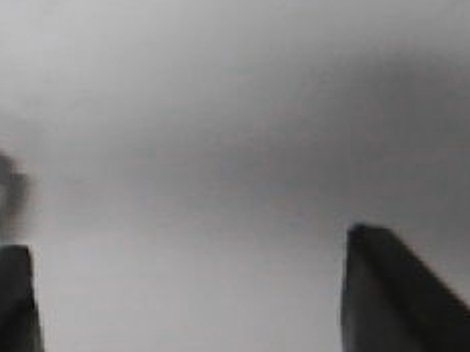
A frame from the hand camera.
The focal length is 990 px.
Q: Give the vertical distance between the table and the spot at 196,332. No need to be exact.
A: Approx. 0 cm.
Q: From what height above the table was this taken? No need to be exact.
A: Approx. 24 cm.
